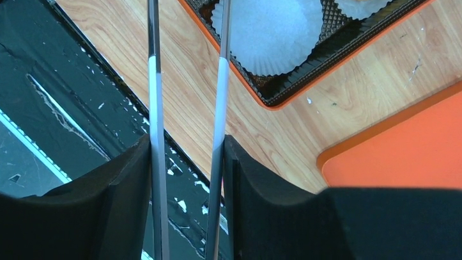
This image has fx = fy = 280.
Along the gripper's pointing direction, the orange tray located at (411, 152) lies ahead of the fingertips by three inches.
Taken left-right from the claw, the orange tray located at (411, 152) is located nine inches right.
